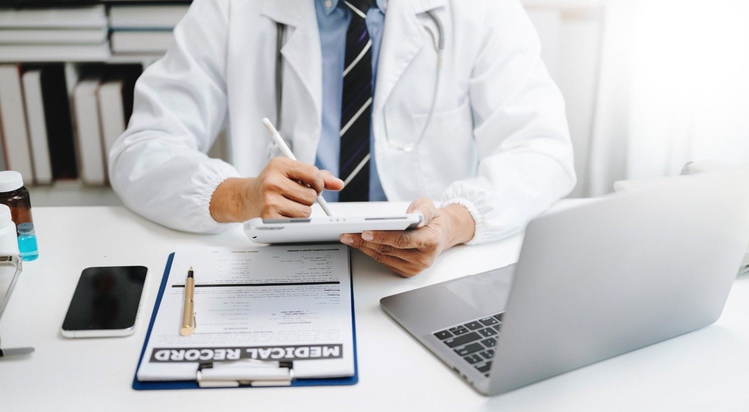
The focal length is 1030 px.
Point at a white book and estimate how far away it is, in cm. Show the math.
Location: (37, 125)
Edge pixels: (31, 71), (44, 184)
Size in the image = √((44 - 31)² + (184 - 71)²) = 114 px
Actual size ≈ 24.3 cm
Depth = focal length × actual size / size in the image = 1030 × 24.3 / 114 = 219.6 cm
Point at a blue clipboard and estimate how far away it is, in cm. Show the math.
Location: (195, 386)
Edge pixels: (142, 350), (357, 361)
Size in the image = √((357 - 142)² + (361 - 350)²) = 215 px
Actual size ≈ 22.8 cm
Depth = focal length × actual size / size in the image = 1030 × 22.8 / 215 = 109.2 cm
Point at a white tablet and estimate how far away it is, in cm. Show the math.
Location: (322, 227)
Edge pixels: (244, 231), (421, 221)
Size in the image = √((421 - 244)² + (231 - 221)²) = 177 px
Actual size ≈ 19.7 cm
Depth = focal length × actual size / size in the image = 1030 × 19.7 / 177 = 114.6 cm
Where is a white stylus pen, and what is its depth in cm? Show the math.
Location: (290, 157)
Edge pixels: (263, 118), (331, 215)
Size in the image = √((331 - 263)² + (215 - 118)²) = 118 px
Actual size ≈ 15.6 cm
Depth = focal length × actual size / size in the image = 1030 × 15.6 / 118 = 136.2 cm
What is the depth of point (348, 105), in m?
1.676
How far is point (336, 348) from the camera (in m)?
1.131
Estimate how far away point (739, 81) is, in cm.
210.9
